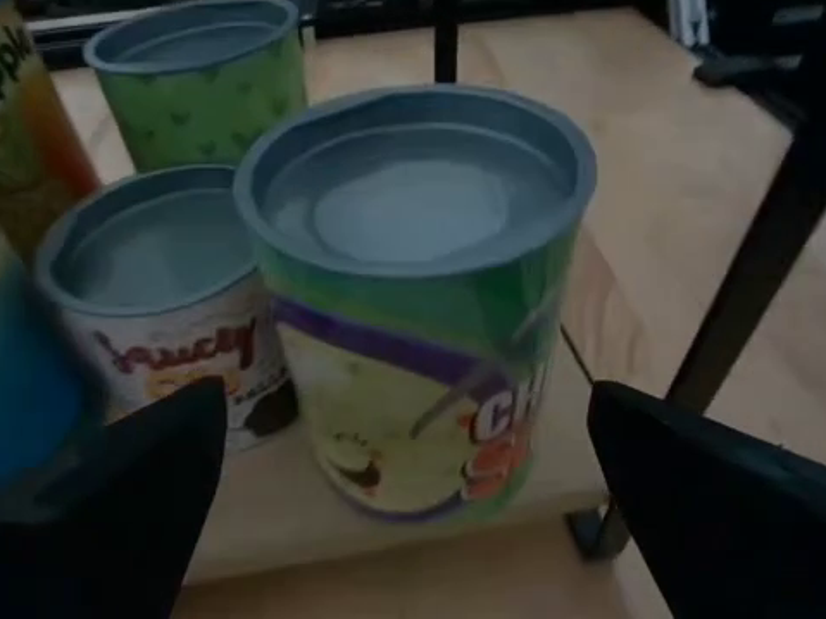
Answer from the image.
In a re-render with exponential distance fog, which would show stronger contrast, the bluish-grey lid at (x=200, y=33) or the larger can at (x=414, y=188)?
[A] the larger can
[B] the bluish-grey lid
Answer:
A
If the items were listed from top to bottom as they appear in the image, would the bluish-grey lid come before the larger can at (x=414, y=188)?
[A] no
[B] yes
Answer:
B
To make the bluish-grey lid as far from the camera as the larger can at (x=414, y=188), which way would the bluish-grey lid need to move, away from the camera or toward the camera?
[A] toward the camera
[B] away from the camera
Answer:
A
A vertical partition drawn in the image halfway between the larger can at (x=414, y=188) and the small can at (x=147, y=276) splits the picture in two. Which part holds the larger can at (x=414, y=188): left or right?
[A] right
[B] left
Answer:
A
To centre the bluish-grey lid in the next shot, should the wrist yaw right or left?
[A] right
[B] left
Answer:
B
With x increasing rightward in the image, would sorting the list [the small can at (x=147, y=276), the larger can at (x=414, y=188)] by descending x leave it unchanged?
[A] no
[B] yes
Answer:
A
